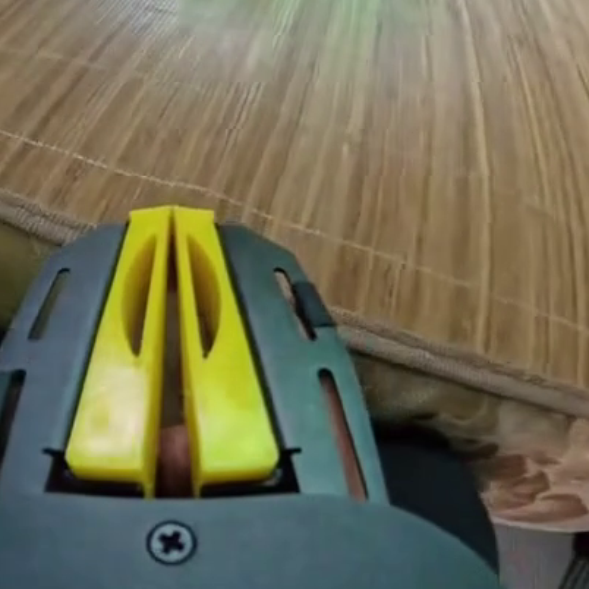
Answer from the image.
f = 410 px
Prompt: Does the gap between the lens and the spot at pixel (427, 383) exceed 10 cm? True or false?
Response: True.

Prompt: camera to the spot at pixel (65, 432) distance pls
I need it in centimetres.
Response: 5.9 cm.

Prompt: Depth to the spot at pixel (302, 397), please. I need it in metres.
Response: 0.075 m.

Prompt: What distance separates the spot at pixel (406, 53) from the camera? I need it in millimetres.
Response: 246 mm.

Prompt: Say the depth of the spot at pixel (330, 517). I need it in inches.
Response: 2.1 in.

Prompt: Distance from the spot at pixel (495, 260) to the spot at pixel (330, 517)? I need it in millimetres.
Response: 189 mm.

